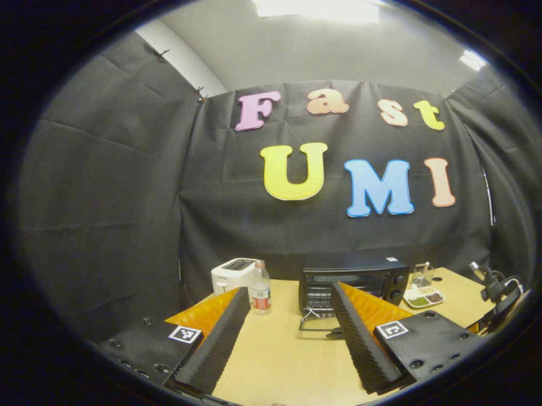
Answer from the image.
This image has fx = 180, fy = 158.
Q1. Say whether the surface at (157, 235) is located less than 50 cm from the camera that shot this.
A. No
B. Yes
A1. A

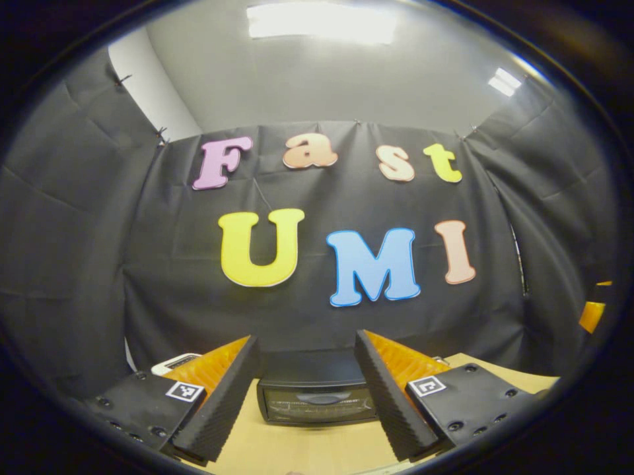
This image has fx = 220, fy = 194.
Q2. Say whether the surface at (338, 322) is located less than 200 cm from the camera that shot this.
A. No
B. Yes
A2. B

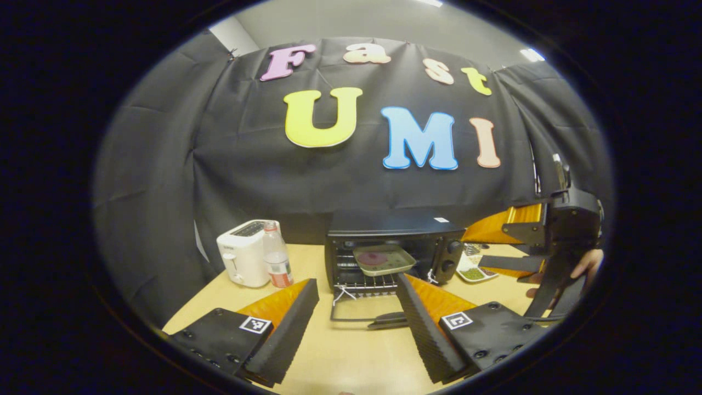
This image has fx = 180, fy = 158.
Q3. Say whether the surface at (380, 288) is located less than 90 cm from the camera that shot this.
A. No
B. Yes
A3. B

